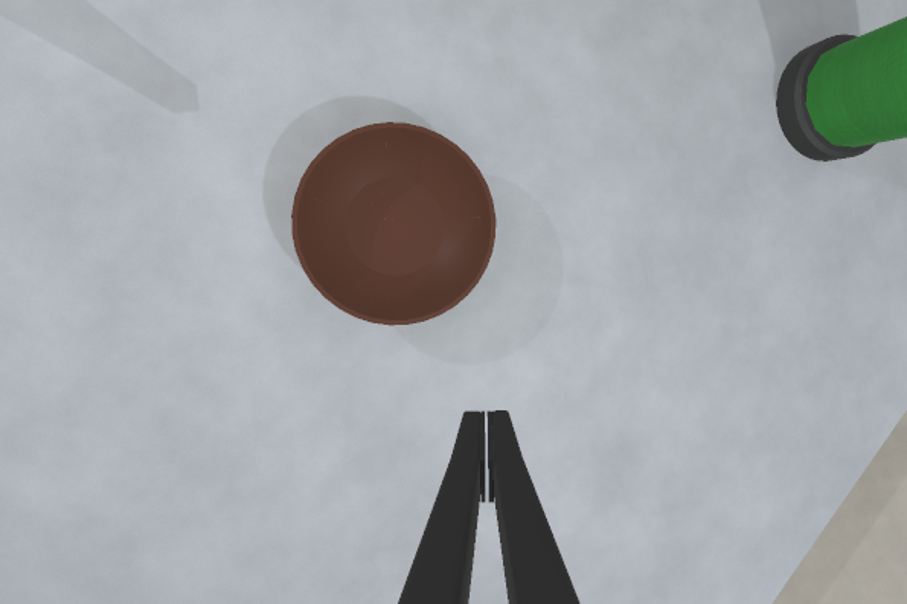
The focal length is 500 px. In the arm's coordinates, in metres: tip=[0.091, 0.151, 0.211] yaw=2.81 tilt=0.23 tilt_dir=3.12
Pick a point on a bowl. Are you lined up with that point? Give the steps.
Bowl: at (394, 223)
Spot straight below the gripper: (420, 321)
Offset right in the image ~ -0.017 m
Offset up in the image ~ 0.065 m
Image right, in the arm's axes = (cos(yaw), sin(yaw)) = (cos(2.81), sin(2.81)) = (-0.946, 0.326)
Image up, in the arm's axes = (-sin(yaw), cos(yaw)) = (-0.326, -0.946)
Move = offset right * image right + offset up * image up = -0.017 * (-0.946, 0.326) + 0.065 * (-0.326, -0.946) = (-0.005, -0.067) m
New position = tip + move = (0.091, 0.151) + (-0.005, -0.067) = (0.086, 0.084) m
Length of the move = sqrt((-0.005)**2 + (-0.067)**2) = 0.067 m
Lined up (within 0.02 m)? 0.067 >= 0.02, so no
